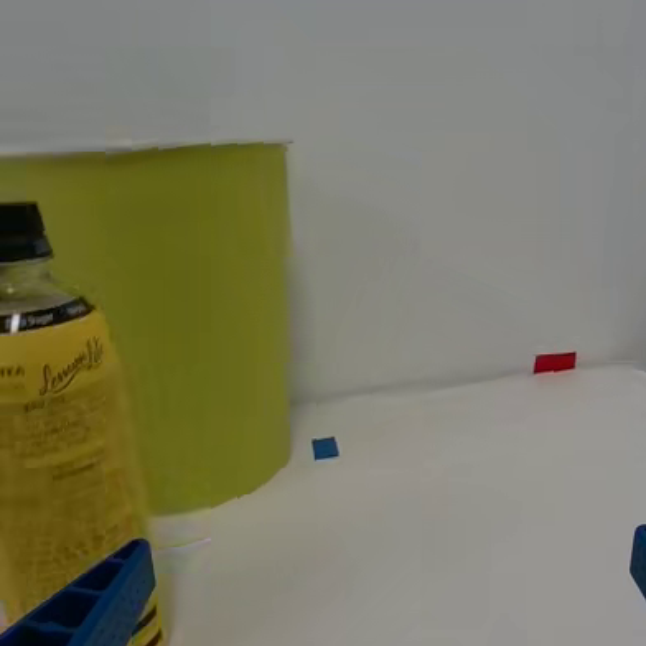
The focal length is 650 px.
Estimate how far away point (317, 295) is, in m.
0.586
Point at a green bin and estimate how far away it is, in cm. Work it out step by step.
Location: (182, 313)
Edge pixels: (141, 150), (162, 513)
Span in pixels = sqrt((162 - 141)**2 + (513 - 150)**2) = 364 px
Physical span ~ 22.6 cm
Depth = focal length * physical span / span in pixels = 650 * 22.6 / 364 = 40.4 cm
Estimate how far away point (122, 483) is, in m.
0.264
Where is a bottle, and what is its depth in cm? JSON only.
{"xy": [63, 470], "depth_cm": 24.3}
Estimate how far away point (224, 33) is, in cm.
50.6
